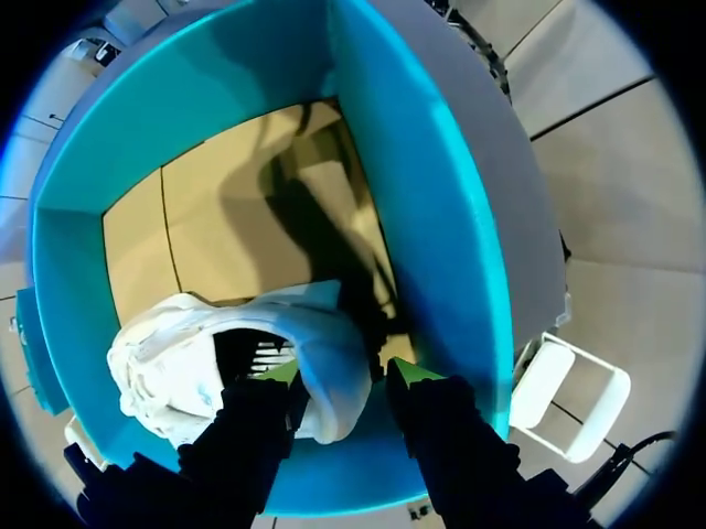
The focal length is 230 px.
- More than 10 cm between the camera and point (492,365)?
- No.
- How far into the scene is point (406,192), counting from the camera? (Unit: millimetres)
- Looks like 115 mm.
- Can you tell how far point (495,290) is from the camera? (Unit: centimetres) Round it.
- Close to 7 cm.
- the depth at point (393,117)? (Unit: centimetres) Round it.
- The depth is 9 cm.
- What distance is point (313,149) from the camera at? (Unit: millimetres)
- Depth: 192 mm.
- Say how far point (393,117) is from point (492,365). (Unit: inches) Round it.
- Best guess: 5 in.
